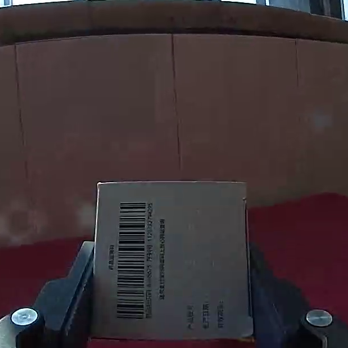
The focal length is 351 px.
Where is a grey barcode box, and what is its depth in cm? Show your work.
Position in the image: (174, 258)
Endpoints: (92, 261), (249, 260)
Apparent span = sqrt((249 - 92)^2 + (261 - 260)^2) = 157 px
Physical span ≈ 4.6 cm
Distance from the camera = focal length * physical span / apparent span = 351 * 4.6 / 157 = 10.3 cm
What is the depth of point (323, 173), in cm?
53.4
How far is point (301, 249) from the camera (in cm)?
35.8
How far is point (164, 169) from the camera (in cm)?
45.1
